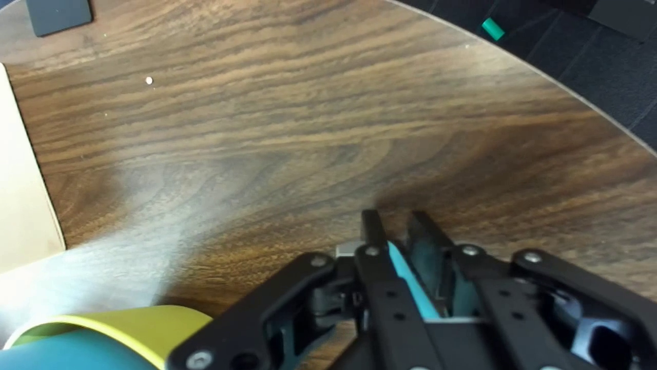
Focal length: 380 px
Operator: Tell me how far into the scene the spot at (x=631, y=261) sits, measured from the camera.
A: 5.9 in
B: 9.1 in
Robot: A
Operator: Please tell me the depth of the spot at (x=394, y=245) as seen from the camera.
A: 15.1 in
B: 7.3 in
Robot: B
Operator: please estimate depth for the spot at (x=258, y=300)
A: 1.7 in
B: 6.1 in
C: 2.6 in
D: 4.0 in
Robot: D
Operator: Find the real distance, not the image one, between the spot at (x=258, y=300) and the spot at (x=166, y=296).
A: 7.2 in
B: 4.2 in
Robot: A
Operator: Does the spot at (x=548, y=196) lie beyond 4 in of the camera?
A: Yes
B: No
Robot: A
Operator: distance from the spot at (x=548, y=196) to the spot at (x=394, y=245)?
A: 5.3 in
B: 2.8 in
Robot: B
